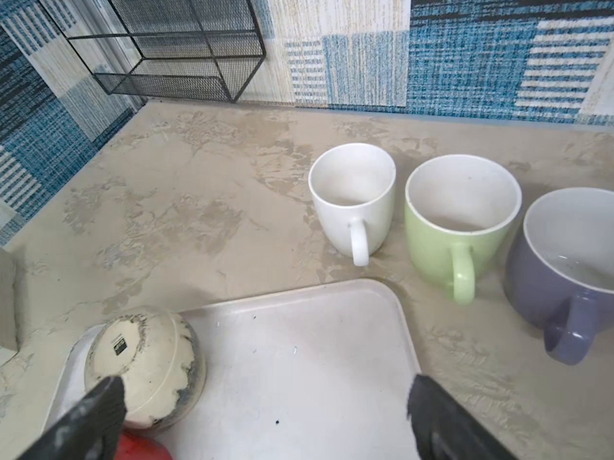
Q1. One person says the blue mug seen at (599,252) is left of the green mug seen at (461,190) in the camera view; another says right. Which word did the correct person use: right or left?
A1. right

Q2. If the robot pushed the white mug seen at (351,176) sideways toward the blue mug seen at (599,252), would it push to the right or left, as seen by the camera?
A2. right

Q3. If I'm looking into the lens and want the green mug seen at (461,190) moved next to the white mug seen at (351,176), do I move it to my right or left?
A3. right

